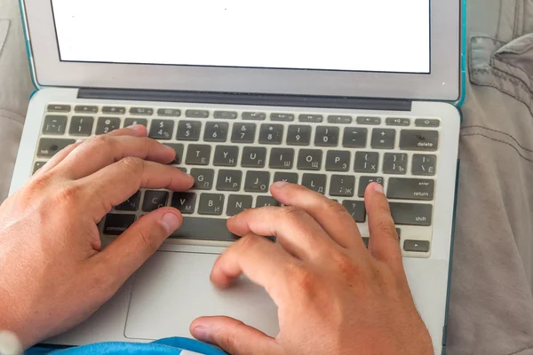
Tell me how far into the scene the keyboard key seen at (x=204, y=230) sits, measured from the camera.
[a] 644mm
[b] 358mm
[a] 644mm

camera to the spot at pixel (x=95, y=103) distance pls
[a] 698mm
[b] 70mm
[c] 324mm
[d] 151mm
[a] 698mm

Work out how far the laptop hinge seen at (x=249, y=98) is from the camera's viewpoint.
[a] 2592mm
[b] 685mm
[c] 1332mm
[b] 685mm

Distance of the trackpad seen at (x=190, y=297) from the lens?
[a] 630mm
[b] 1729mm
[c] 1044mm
[a] 630mm

